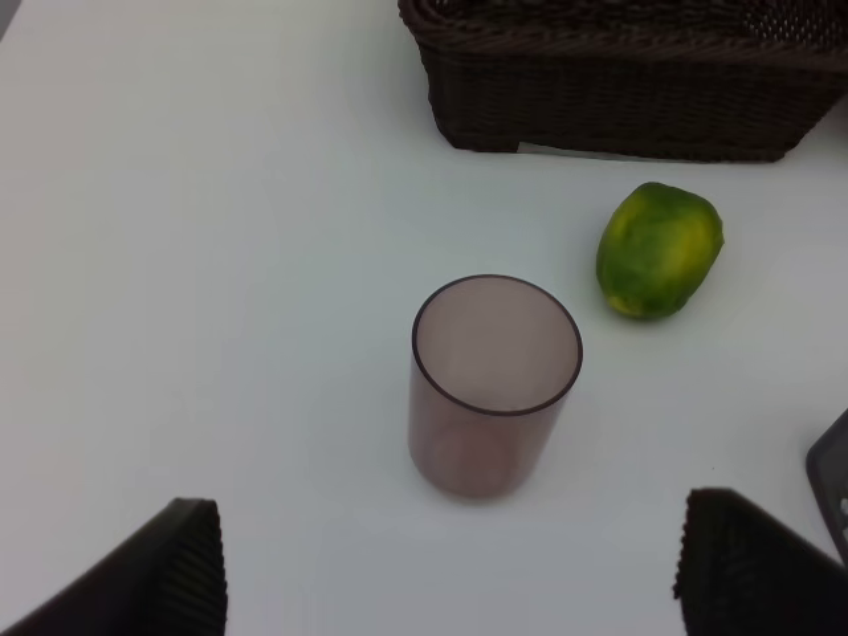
Which way, right or left in the image, would the green fruit @ (x=659, y=251) be shoved if the mauve cup were pushed straight into it?
right
Suppose the dark basket @ (x=623, y=93) gets nudged to the left in the picture; would it end up more centred?
yes
A list of the two items meant to run from left to right was accidentally written right to left. Which item heads that mistaken list, the mauve cup or the green fruit @ (x=659, y=251)?
the green fruit
Suppose another picture is butted against this photo's right edge. Is the dark basket @ (x=623, y=93) nearer that shared border than the opposite edge?
yes
